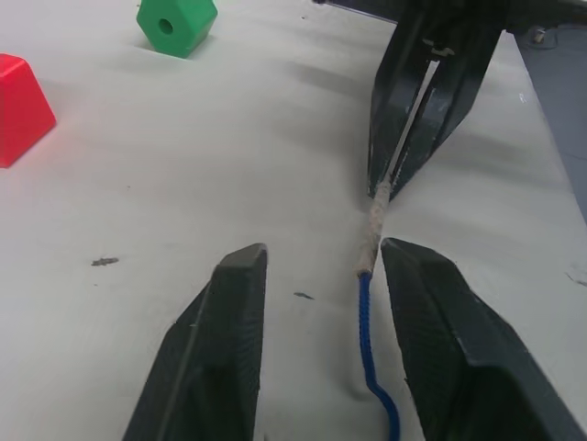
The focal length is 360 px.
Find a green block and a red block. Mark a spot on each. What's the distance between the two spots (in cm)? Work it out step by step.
Green block: pixel (176, 25), depth ≈ 17.6 cm
Red block: pixel (27, 118), depth ≈ 13.3 cm
Offset in the image plane ≈ 7.1 cm
Depth offset = 17.6 − 13.3 = 4.3 cm
Total distance = √(offset in the image plane² + depth offset²) = √(7.1² + 4.3²) = 8.3 cm
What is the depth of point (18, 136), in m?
0.131
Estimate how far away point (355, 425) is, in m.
0.088
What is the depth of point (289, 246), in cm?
12.1
